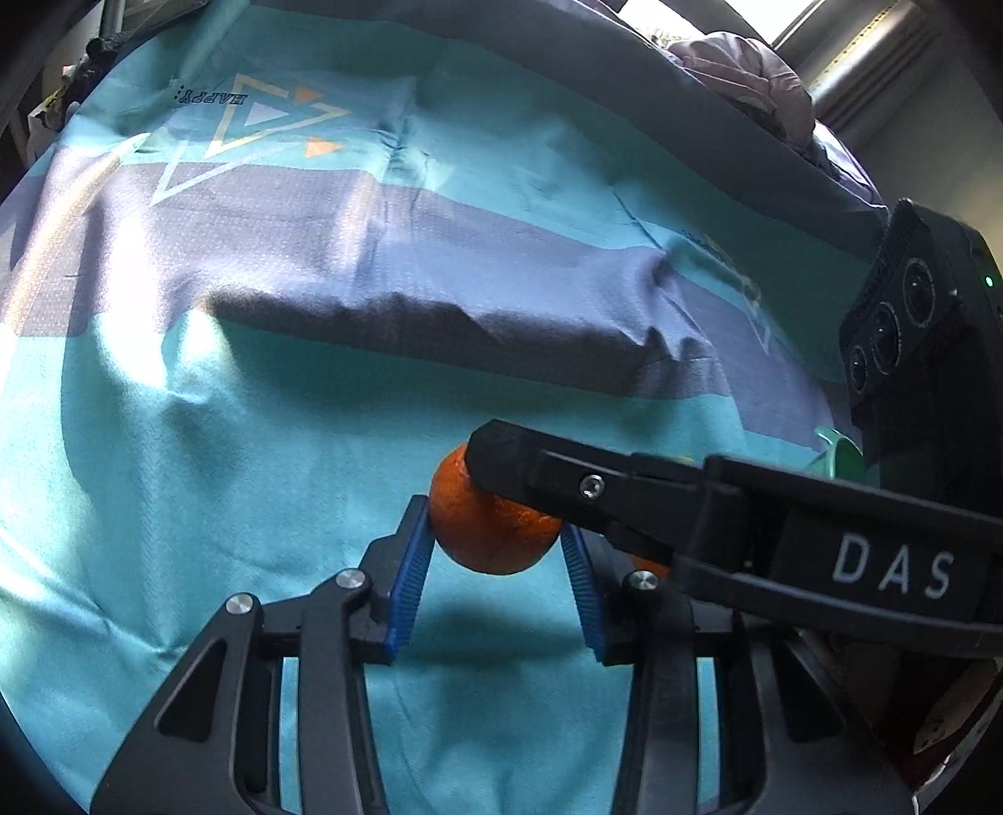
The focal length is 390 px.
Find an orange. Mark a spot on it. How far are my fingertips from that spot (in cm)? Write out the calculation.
Where the fingertips would meet: pixel (502, 510), depth ≈ 13.1 cm
Orange: pixel (493, 533), depth ≈ 9.9 cm
Forward = object depth - fingertip depth = 9.9 - 13.1 = -3.2 cm
Right of the fingertips ≈ -0.2 cm
Down from the fingertips ≈ -0.2 cm
Straight-line distance = √(forward² + right² + down²) = √((-3.2)² + (-0.2)² + (-0.2)²) = 3.2 cm
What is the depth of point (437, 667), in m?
0.121
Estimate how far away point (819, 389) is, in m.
0.451
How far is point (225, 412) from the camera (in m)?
0.117
